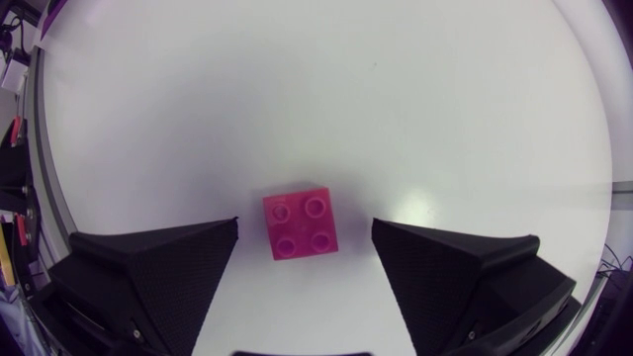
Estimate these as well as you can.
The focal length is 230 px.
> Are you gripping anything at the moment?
No, nothing is held
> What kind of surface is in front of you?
It is a smooth, shiny white surface with a curved edge.
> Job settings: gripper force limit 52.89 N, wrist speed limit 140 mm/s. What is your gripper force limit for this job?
52.89 N
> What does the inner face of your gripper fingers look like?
The black inner faces have a fine, ridged texture.
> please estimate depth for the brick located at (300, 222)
approximately 106mm
